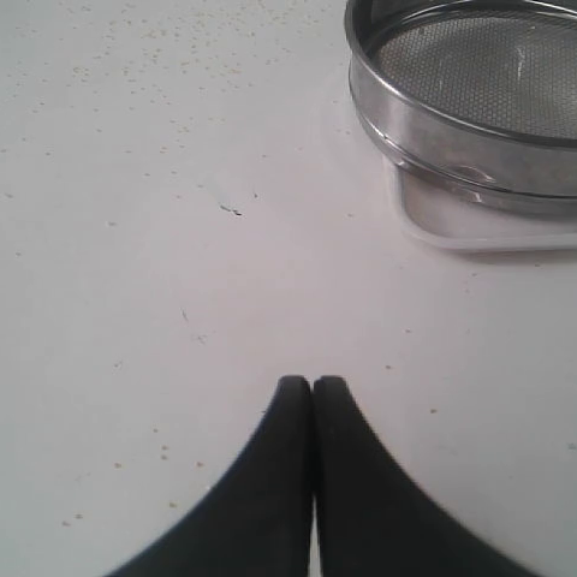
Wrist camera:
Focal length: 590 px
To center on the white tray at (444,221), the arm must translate right.
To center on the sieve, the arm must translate right.
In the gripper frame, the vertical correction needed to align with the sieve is four centimetres up.
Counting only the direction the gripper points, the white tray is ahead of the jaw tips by nineteen centimetres.
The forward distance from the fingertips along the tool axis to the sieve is twenty-five centimetres.
